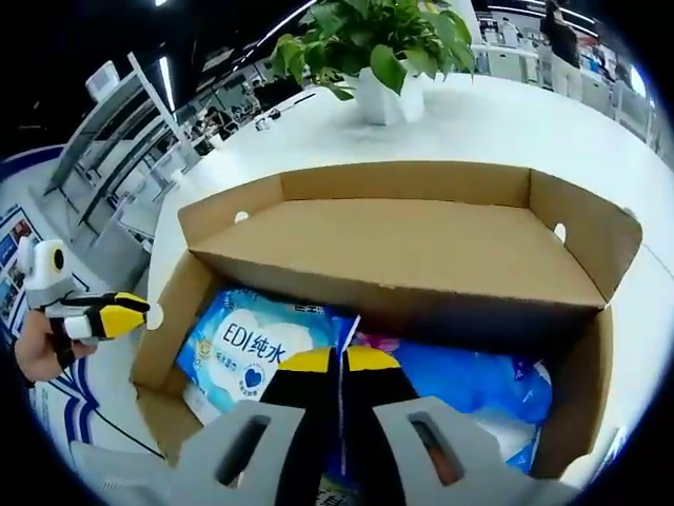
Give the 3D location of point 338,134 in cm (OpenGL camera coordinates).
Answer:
(0.1, 24.5, -43.2)

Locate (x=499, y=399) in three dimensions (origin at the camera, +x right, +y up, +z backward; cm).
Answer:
(7.2, -6.7, -6.2)

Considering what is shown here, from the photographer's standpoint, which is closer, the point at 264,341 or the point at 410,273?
the point at 410,273

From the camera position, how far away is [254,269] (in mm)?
133

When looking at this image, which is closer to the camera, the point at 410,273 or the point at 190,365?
the point at 410,273

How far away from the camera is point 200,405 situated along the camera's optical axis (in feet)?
0.435

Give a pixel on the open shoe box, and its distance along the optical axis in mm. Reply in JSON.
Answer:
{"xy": [421, 253], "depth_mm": 103}

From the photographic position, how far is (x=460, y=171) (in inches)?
6.76

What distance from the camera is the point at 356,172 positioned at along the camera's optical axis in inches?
8.80

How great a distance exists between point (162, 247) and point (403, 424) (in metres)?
0.678

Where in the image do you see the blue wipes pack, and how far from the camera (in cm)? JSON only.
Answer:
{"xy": [263, 353], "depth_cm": 13.5}

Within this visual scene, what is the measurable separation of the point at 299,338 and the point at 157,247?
0.652m

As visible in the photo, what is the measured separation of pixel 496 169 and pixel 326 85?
0.443 m

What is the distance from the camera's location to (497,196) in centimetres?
16.1

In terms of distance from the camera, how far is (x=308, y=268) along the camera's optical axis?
10.7 centimetres

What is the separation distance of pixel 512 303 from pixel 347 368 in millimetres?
75

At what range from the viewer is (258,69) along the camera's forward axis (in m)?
3.979

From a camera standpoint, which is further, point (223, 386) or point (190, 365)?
point (190, 365)

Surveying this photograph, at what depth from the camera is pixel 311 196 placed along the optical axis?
261 mm
